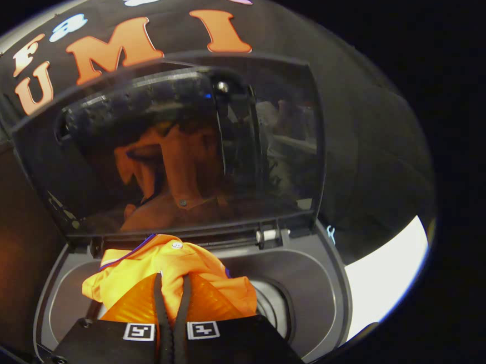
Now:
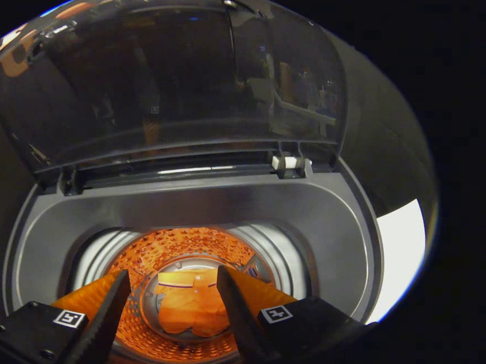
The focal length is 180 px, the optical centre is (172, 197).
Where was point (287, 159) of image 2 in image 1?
[267, 233]
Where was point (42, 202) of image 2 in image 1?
[73, 260]
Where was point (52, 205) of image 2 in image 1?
[82, 263]
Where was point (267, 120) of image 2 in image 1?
[249, 204]
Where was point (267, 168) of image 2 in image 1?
[252, 241]
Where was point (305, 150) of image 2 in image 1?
[284, 221]
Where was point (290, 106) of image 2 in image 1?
[269, 189]
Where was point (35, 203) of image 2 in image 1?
[67, 260]
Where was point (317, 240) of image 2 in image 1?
[295, 289]
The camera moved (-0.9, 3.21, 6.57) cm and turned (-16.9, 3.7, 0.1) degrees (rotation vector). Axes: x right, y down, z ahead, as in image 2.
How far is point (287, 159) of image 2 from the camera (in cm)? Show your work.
Same point in image 1: (267, 233)
Lens distortion: too large to triangulate
Estimated depth ≈ 14.5 cm
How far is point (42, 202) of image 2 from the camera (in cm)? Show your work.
Same point in image 1: (73, 260)
Lens distortion: too large to triangulate
Estimated depth ≈ 17.4 cm
